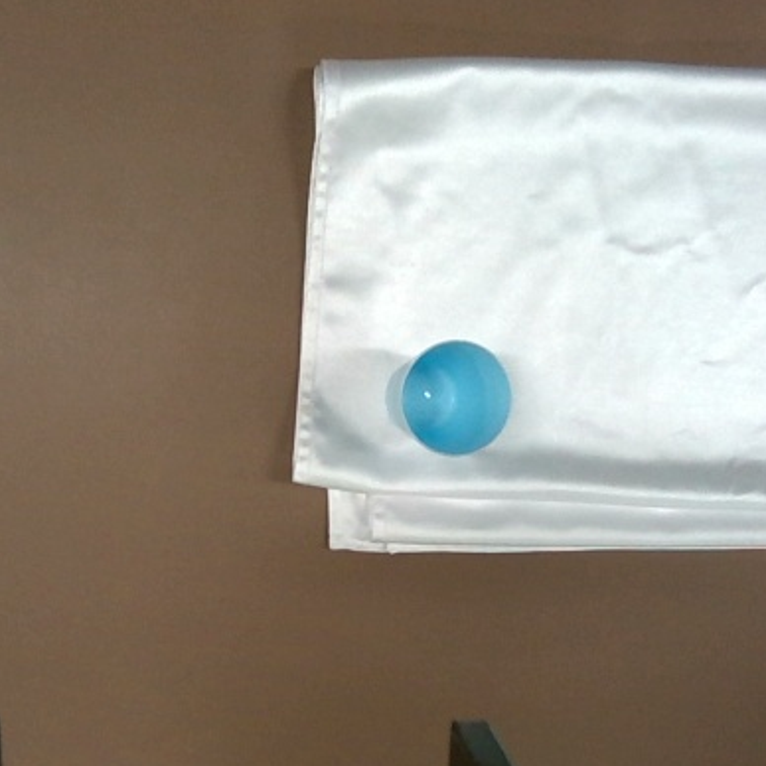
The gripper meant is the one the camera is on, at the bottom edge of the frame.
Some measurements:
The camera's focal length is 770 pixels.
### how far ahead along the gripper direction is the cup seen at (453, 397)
35.5 centimeters

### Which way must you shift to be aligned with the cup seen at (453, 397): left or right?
Right

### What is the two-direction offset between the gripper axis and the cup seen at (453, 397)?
Right 12.9 centimeters and up 7.7 centimeters

